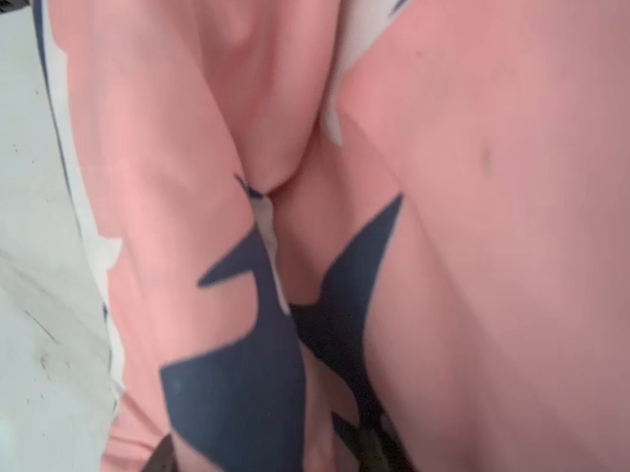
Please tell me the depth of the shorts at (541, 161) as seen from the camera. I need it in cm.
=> around 6.4 cm
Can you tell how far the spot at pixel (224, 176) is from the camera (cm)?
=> around 7.3 cm
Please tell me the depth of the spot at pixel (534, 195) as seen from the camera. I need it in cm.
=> around 6.5 cm
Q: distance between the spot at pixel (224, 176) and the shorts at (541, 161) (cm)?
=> around 4.9 cm
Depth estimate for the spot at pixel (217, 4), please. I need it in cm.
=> around 7.4 cm
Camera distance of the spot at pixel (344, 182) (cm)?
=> around 8.9 cm
